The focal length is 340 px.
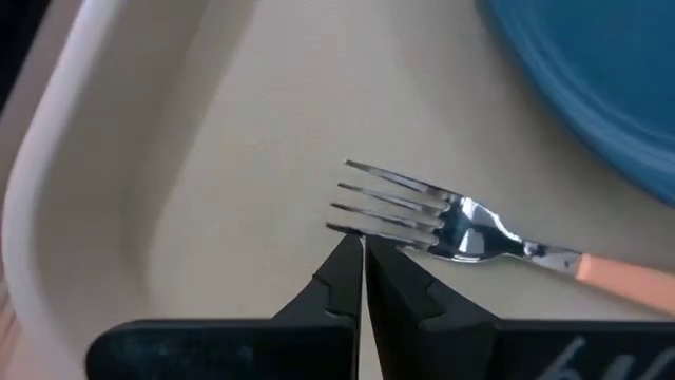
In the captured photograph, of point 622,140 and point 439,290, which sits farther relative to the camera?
point 622,140

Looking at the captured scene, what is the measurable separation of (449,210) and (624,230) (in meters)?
0.058

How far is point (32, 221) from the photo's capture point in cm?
10.4

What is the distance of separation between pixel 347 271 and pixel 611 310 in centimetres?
9.6

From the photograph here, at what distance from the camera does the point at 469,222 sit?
10.5cm

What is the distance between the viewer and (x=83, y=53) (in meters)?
0.101

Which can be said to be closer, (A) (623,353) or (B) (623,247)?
(A) (623,353)

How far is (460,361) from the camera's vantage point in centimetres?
4.3

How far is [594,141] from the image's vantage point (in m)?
0.117

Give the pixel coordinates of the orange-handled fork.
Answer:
(463, 228)

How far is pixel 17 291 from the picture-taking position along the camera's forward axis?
10.3cm

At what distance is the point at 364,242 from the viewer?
0.107 metres

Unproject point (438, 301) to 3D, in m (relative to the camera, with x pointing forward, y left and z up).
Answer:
(0.065, -0.019, -0.021)

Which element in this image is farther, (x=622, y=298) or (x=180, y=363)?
(x=622, y=298)

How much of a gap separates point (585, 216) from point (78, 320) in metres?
0.168

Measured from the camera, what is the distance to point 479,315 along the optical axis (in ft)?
0.198

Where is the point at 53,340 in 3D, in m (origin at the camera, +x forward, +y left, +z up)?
(0.107, 0.091, -0.047)

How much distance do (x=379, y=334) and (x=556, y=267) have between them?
2.51 inches
